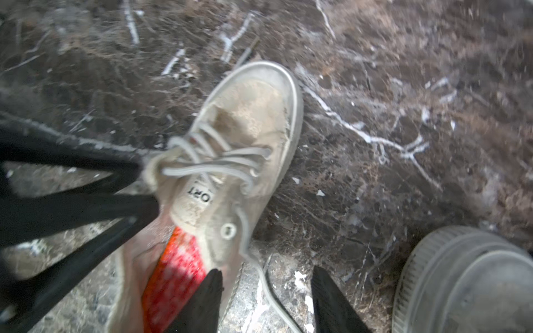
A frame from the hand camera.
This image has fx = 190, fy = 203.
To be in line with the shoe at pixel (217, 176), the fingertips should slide 0.032 m to the left.
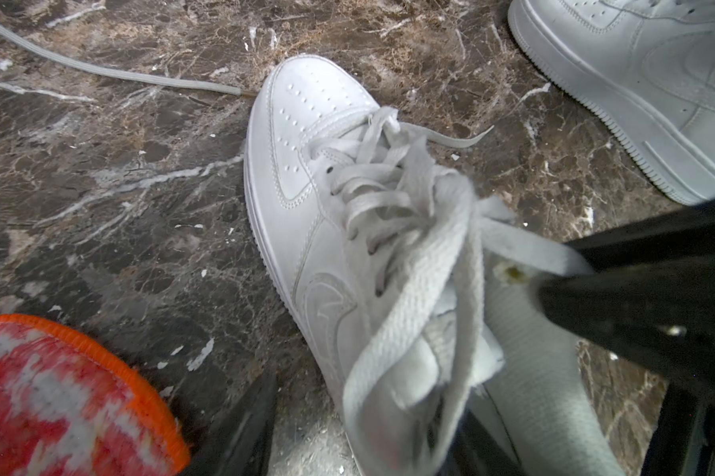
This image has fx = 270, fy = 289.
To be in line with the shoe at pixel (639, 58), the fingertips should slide 0.265 m to the right.
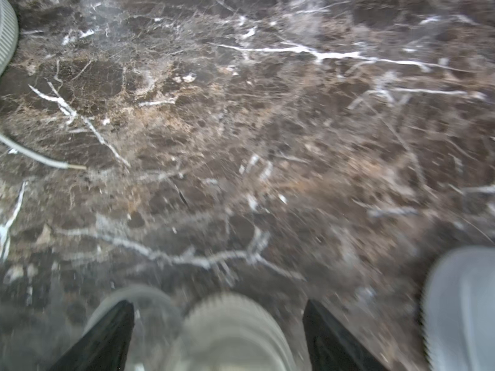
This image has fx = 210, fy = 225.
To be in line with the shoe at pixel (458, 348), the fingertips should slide 0.172 m to the right.
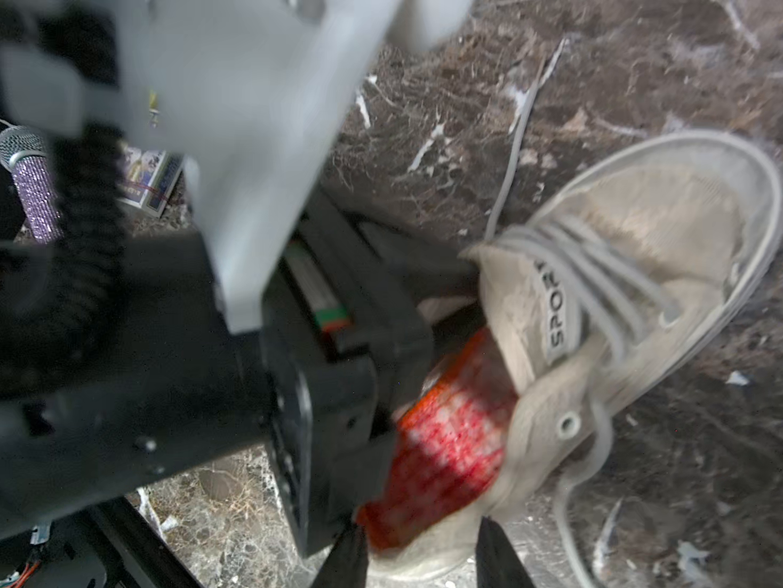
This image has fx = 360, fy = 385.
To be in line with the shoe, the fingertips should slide 0.077 m to the right.
